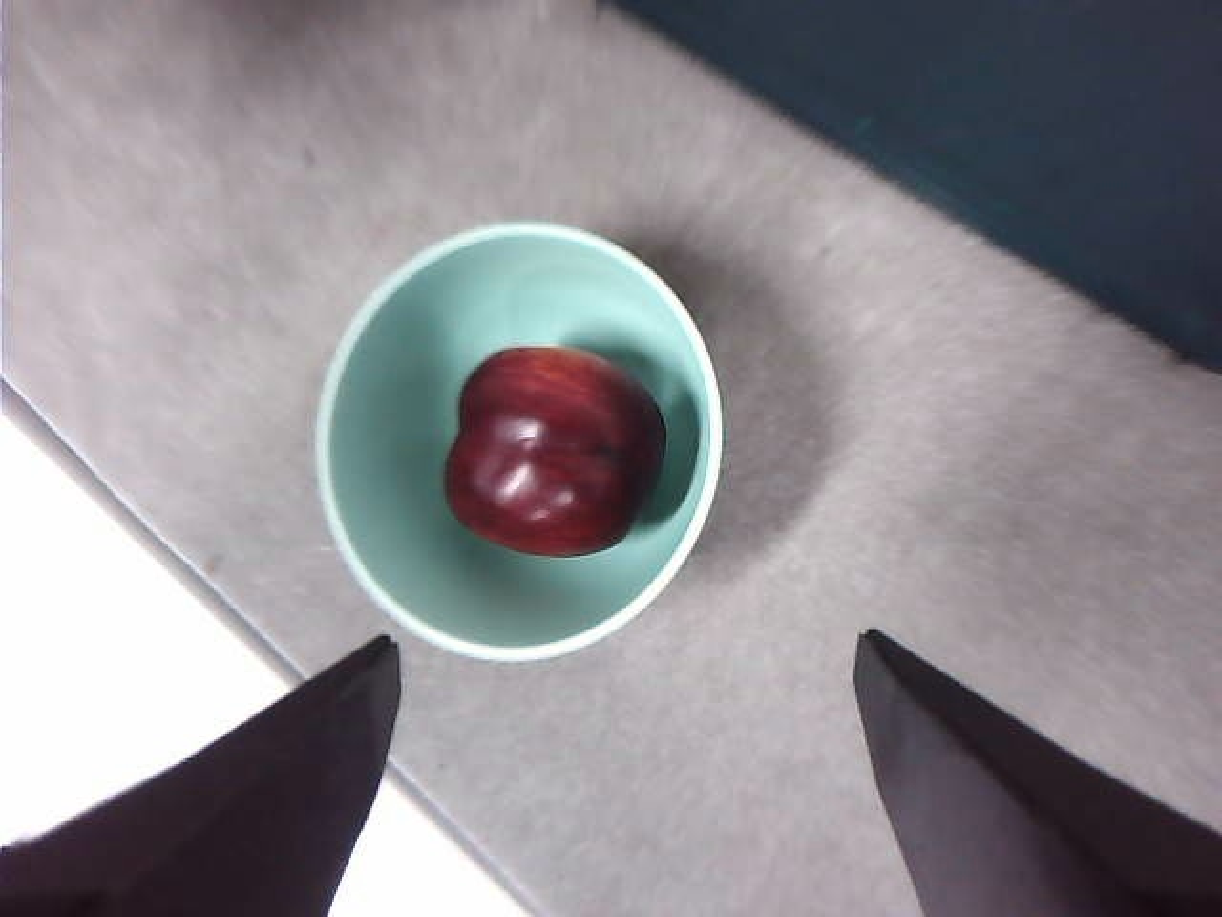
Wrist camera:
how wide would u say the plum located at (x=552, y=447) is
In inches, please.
about 2.3 inches
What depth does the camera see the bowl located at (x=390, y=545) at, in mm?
about 266 millimeters
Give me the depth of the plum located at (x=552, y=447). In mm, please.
about 233 millimeters
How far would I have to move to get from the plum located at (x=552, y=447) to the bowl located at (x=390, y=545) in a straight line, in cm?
about 6.9 centimeters
